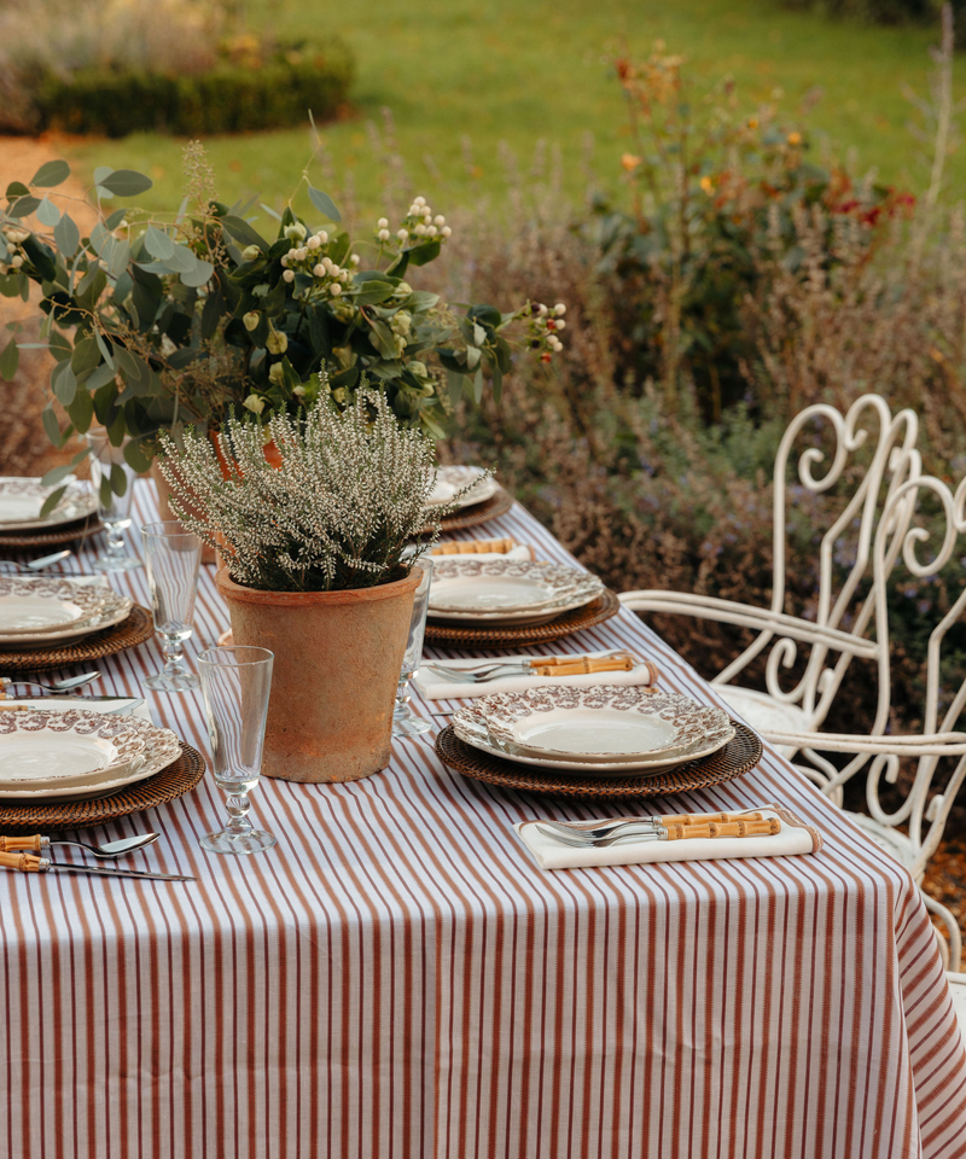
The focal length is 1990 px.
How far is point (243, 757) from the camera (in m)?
1.834
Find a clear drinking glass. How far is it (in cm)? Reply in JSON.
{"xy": [237, 739], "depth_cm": 182.5}
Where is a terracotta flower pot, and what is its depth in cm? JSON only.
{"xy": [326, 674], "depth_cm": 199.8}
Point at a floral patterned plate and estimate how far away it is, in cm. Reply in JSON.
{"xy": [593, 728], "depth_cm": 209.5}
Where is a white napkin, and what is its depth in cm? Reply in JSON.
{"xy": [675, 850], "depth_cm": 185.0}
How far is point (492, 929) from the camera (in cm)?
175.7
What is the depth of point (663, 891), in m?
1.791
